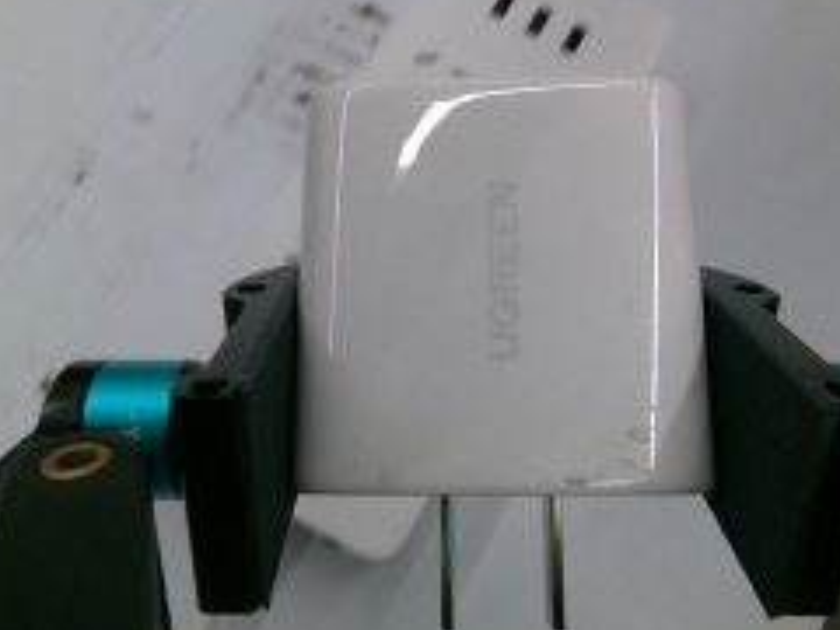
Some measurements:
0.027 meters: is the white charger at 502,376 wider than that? Yes
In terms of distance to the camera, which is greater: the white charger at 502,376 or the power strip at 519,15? The farther one is the power strip.
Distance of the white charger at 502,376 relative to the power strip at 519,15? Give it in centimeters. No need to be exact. The distance is about 21 centimeters.
